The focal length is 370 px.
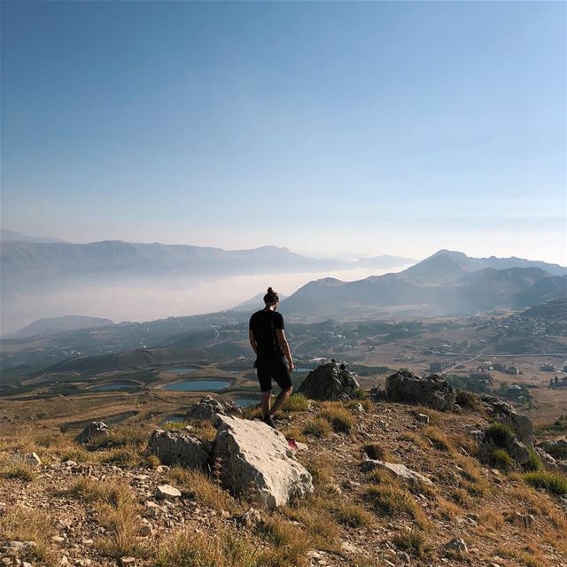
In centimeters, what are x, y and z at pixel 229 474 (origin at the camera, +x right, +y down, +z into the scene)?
(-122, 426, 828)

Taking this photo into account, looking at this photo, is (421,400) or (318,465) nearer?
(318,465)

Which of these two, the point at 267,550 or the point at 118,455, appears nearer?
the point at 267,550

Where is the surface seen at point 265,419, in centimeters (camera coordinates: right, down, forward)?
(-59, 441, 1204)

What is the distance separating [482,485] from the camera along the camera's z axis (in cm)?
1204

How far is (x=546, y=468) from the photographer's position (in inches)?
666

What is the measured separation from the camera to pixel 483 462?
1459 centimetres

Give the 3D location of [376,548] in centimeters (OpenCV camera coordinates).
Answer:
(185, 530, 742)

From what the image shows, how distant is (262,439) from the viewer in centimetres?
974

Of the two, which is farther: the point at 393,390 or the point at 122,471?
the point at 393,390

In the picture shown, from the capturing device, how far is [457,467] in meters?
12.9

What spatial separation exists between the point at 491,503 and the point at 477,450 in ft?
14.4

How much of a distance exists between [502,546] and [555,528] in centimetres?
340

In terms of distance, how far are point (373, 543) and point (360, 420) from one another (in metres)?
7.98

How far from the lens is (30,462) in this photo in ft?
28.5

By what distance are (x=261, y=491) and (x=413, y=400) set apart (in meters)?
15.0

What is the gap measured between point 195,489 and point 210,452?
5.80 ft

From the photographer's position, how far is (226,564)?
5.31 metres

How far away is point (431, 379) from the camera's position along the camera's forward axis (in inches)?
842

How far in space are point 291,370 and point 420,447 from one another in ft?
21.2

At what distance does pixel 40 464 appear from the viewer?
8.66m

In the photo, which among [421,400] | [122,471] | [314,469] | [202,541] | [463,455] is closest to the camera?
[202,541]

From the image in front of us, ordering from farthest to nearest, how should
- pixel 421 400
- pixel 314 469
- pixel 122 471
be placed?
pixel 421 400, pixel 314 469, pixel 122 471
